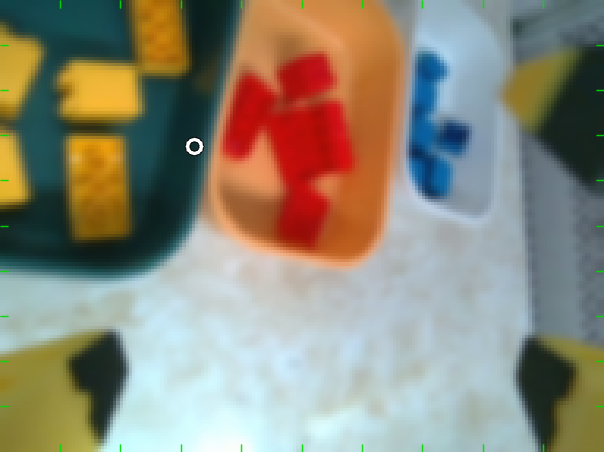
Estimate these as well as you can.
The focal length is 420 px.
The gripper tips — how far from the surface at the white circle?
Straight-line range from the fingertips to the surface at the white circle: 20.8 centimeters.
